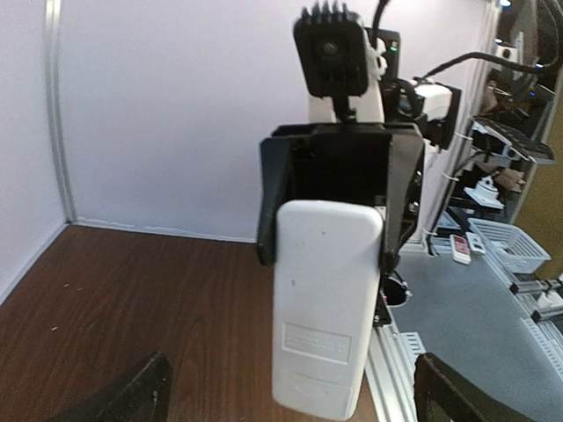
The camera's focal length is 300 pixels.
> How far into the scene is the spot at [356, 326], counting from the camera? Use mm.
139
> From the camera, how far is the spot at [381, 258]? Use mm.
132
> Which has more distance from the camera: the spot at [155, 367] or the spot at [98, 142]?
spot at [98, 142]
